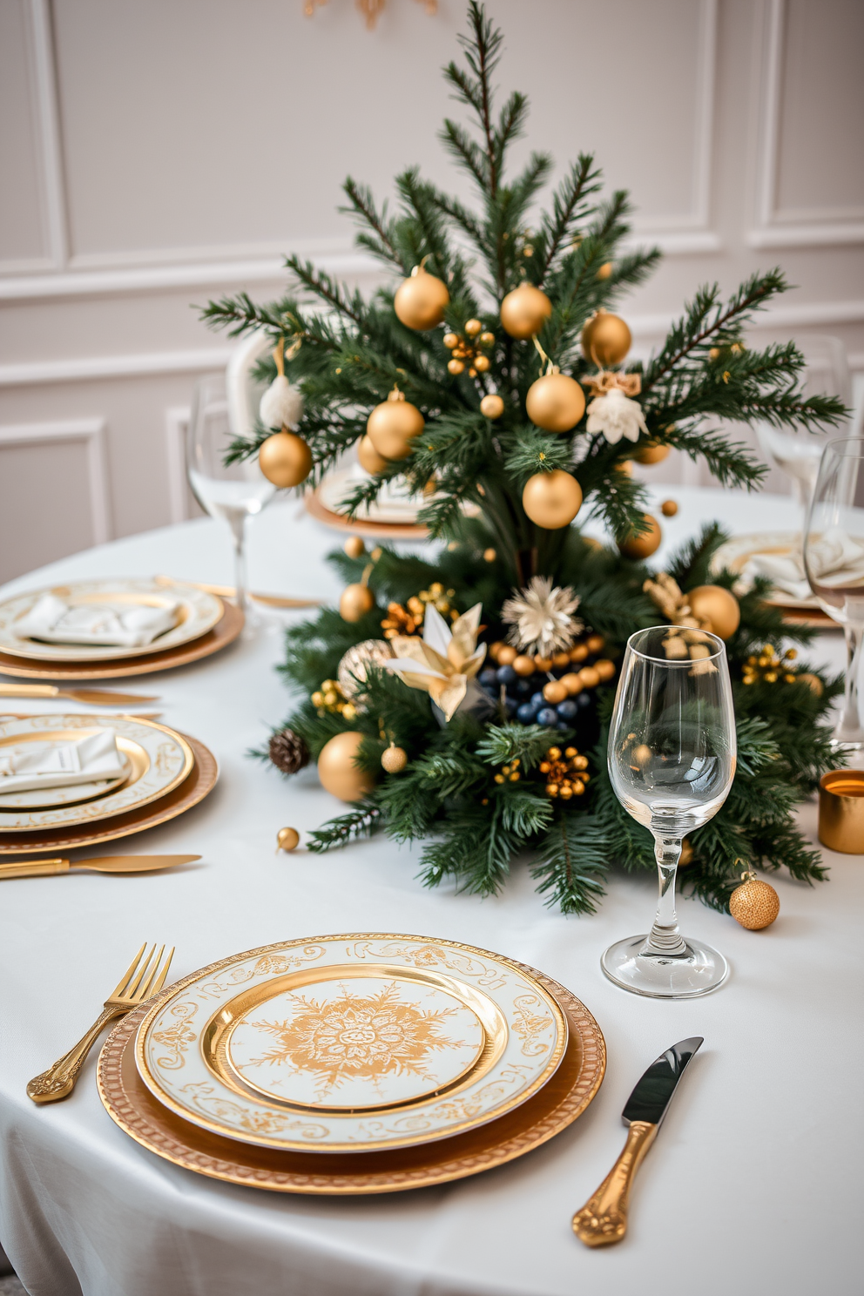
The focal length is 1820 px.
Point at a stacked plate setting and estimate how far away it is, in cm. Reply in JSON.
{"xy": [353, 1065], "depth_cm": 113.6}
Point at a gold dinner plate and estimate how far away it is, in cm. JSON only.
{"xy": [354, 1164], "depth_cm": 107.3}
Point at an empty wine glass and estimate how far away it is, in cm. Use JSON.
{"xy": [671, 789], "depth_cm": 122.6}
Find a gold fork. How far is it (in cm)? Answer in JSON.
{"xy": [114, 1007], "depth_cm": 123.4}
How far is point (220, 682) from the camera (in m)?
1.838
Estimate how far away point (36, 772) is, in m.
1.514
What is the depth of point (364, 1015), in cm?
118.9
